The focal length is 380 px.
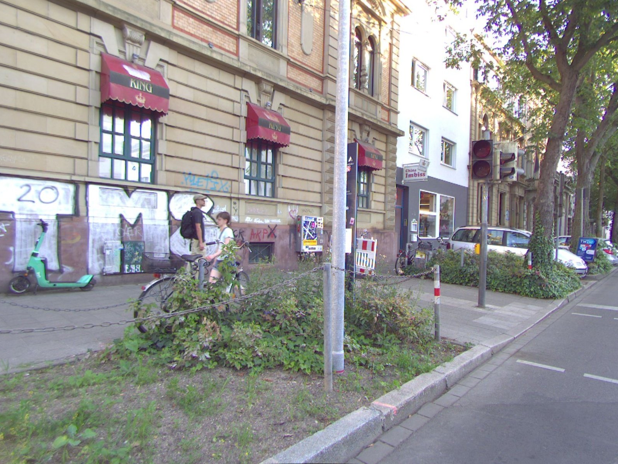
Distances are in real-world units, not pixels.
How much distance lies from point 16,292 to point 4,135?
2.47 m

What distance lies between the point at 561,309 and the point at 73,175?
980 centimetres

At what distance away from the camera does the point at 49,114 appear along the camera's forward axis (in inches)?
270

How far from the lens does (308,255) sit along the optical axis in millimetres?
5266

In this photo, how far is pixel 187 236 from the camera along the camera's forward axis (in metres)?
7.47

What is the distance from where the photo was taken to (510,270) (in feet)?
31.2

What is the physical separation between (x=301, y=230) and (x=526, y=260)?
5.89 metres

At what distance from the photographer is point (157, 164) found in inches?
325

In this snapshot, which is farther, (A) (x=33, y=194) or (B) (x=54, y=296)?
(A) (x=33, y=194)

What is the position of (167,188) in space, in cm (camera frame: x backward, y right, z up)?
(-839, -309, 91)

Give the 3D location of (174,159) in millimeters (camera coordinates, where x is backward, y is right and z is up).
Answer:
(-8483, -2987, 1544)

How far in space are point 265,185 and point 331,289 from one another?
19.2 feet

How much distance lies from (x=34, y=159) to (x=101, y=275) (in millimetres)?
2277

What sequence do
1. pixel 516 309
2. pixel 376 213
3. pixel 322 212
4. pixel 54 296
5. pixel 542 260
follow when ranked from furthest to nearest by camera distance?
pixel 376 213
pixel 322 212
pixel 542 260
pixel 516 309
pixel 54 296

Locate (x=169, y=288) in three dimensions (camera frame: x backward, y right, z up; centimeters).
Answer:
(-438, -160, -62)

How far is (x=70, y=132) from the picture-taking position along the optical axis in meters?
7.03

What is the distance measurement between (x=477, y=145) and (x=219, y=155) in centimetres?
586

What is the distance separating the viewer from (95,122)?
24.5ft

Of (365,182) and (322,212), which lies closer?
(322,212)

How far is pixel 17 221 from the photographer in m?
6.41

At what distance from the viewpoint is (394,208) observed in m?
17.6

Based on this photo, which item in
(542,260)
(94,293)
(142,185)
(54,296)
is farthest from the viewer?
(542,260)

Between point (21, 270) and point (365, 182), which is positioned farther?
point (365, 182)
